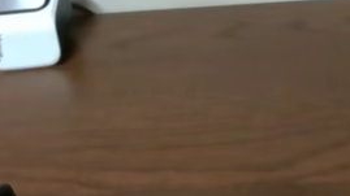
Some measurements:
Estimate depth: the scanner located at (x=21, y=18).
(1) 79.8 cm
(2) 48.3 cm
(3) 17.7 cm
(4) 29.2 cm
2
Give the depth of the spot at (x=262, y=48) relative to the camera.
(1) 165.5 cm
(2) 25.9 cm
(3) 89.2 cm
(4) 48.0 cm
4
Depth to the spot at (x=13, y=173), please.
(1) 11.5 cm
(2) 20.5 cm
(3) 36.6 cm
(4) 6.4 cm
3
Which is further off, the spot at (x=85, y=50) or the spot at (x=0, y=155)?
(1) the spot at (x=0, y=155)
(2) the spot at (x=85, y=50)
2
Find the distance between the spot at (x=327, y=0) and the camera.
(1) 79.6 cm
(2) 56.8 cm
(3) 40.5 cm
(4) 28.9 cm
2
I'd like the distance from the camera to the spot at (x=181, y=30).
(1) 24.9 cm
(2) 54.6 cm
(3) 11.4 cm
2
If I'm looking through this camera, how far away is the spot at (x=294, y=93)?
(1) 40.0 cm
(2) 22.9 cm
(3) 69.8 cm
1
